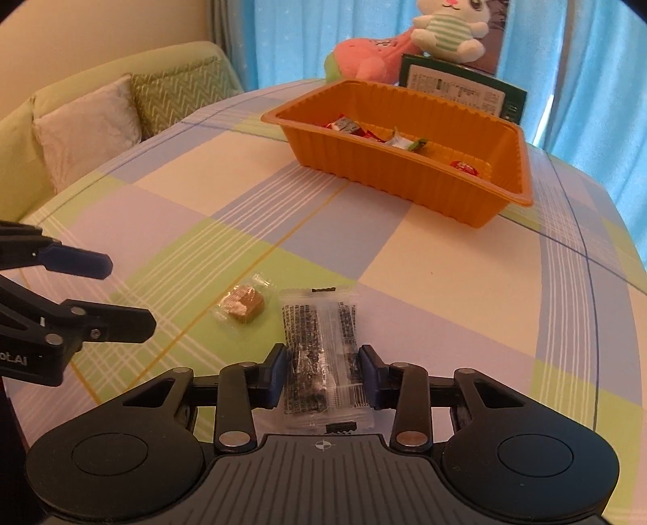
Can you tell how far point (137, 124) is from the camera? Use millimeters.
911
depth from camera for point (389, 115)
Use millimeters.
380
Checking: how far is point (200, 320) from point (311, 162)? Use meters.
0.207
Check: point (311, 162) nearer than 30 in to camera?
Yes.
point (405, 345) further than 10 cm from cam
Yes.
